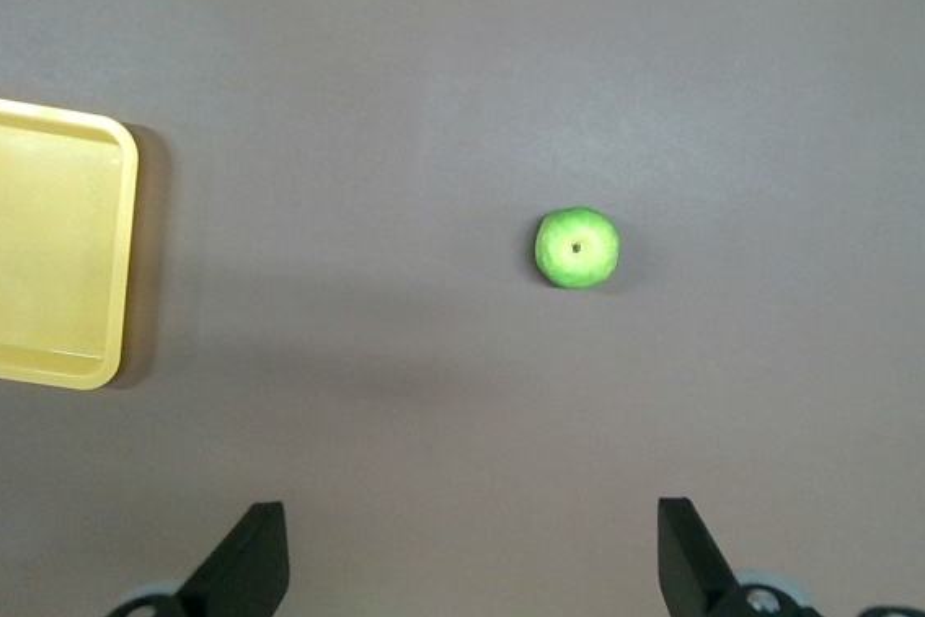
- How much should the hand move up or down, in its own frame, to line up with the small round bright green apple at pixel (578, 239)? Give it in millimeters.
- The gripper should go 51 millimeters up.
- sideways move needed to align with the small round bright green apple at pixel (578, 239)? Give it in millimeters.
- Should be 71 millimeters to the right.
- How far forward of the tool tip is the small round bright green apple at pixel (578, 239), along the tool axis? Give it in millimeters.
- 408 millimeters in the pointing direction.
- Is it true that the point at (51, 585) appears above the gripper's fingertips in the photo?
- No.
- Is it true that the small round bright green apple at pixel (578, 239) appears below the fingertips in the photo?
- No.
